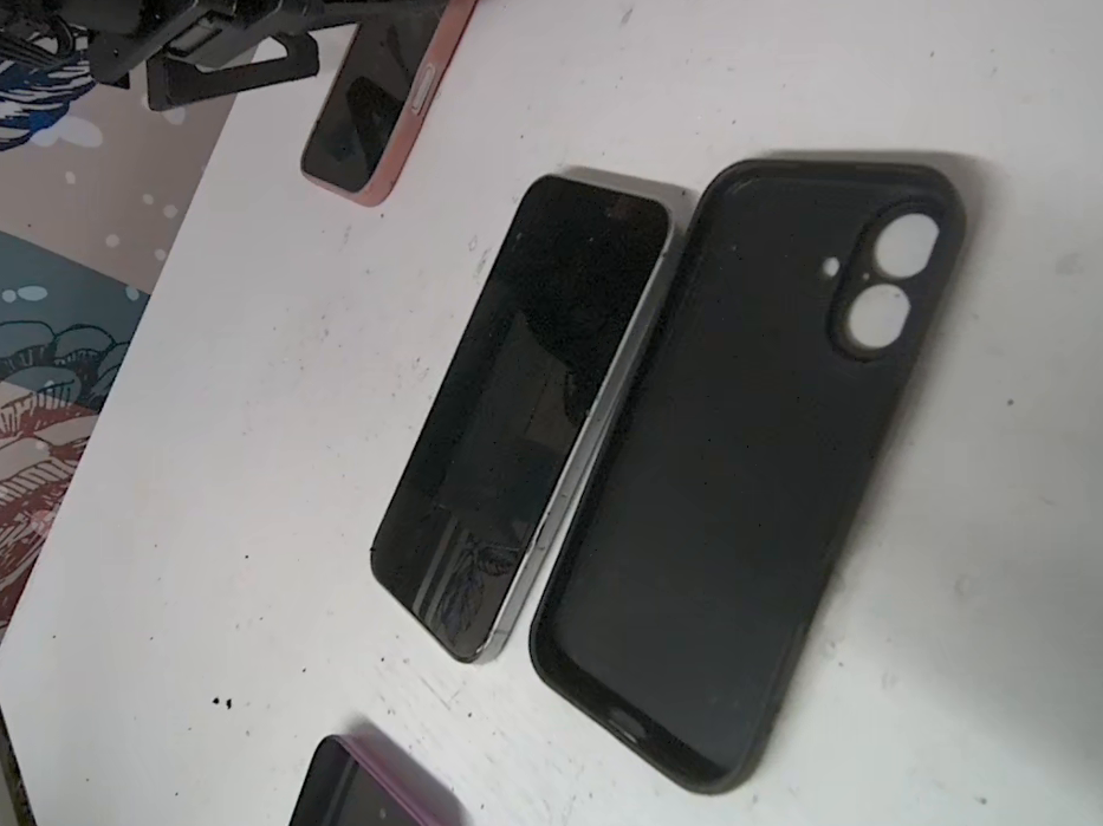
Taking the pink phone case at [376, 190] as the starting point, is the black phone case at [738, 461] up or down in the frame?
A: down
B: up
A

Imagine the robot picked up the black phone case at [738, 461] and placed it at the pink phone case at [376, 190]. Would it have moved the object closer to the camera or farther from the camera?
A: closer
B: farther
B

Does the pink phone case at [376, 190] appear to the left or to the right of the black phone case at [738, 461] in the frame?
A: left
B: right
A

